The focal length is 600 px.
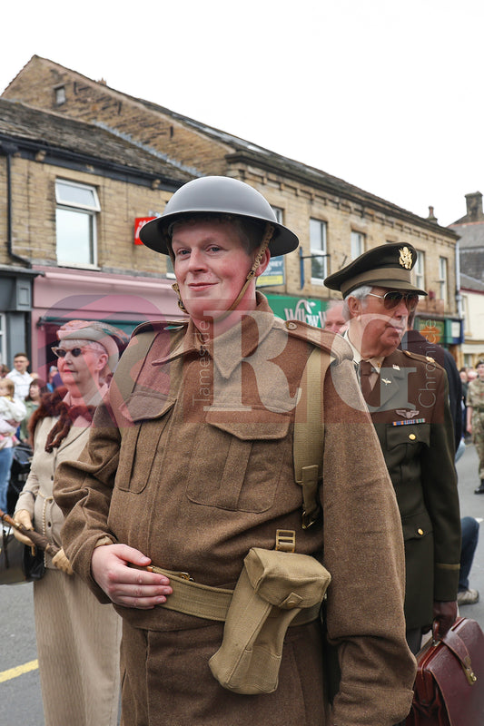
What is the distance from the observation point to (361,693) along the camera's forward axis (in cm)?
139

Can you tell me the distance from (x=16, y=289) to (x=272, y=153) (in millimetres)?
13370

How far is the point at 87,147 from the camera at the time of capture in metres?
14.0

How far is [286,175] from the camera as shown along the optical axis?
18.3 m

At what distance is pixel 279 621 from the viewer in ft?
4.70

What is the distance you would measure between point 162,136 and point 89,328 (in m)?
16.7

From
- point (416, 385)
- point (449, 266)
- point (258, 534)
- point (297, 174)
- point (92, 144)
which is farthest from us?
point (449, 266)

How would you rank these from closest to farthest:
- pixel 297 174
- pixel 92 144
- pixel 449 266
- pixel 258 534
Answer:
pixel 258 534, pixel 92 144, pixel 297 174, pixel 449 266

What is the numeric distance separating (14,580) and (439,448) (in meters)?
2.11

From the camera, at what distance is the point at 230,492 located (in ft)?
4.79

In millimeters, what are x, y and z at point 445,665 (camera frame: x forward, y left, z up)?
(2094, -706, -1051)

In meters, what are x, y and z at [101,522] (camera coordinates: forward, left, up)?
(1.71, 0.40, -0.45)

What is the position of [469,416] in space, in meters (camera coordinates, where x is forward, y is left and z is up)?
(11.33, -4.26, -1.01)

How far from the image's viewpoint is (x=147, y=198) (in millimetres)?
14758

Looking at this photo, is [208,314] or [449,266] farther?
[449,266]

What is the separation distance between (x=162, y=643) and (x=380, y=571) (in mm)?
569

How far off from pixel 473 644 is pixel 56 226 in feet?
41.3

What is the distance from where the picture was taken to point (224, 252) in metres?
1.68

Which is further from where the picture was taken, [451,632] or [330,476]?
[451,632]

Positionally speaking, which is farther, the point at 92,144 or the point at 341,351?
the point at 92,144

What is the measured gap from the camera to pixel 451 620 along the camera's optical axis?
2.52 metres

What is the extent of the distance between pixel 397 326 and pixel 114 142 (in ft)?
52.0

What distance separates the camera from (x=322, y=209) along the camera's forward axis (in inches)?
784
